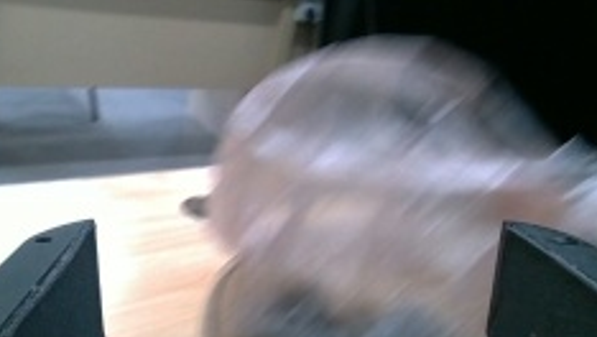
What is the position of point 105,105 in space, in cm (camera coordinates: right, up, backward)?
(-85.1, 27.5, -240.9)

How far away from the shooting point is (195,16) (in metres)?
1.77

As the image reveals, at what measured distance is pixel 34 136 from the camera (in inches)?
77.90

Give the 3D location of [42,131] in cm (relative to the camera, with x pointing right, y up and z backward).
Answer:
(-96.9, 14.1, -203.1)

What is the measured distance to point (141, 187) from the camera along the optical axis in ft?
1.88

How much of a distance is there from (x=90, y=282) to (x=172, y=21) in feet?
5.71

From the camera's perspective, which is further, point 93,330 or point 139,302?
point 139,302

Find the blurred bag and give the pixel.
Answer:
(422, 172)

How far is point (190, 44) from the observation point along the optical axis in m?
1.81

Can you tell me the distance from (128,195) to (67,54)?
117.7 cm

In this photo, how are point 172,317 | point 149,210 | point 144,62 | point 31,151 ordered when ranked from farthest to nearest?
point 31,151, point 144,62, point 149,210, point 172,317

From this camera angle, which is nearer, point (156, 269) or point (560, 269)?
point (560, 269)

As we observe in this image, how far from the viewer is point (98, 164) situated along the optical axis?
190.9cm

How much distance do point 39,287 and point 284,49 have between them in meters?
2.02

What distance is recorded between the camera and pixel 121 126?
7.387ft

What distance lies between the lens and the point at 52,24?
150.2cm

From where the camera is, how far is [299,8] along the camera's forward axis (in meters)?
1.99

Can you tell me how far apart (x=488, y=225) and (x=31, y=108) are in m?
2.31
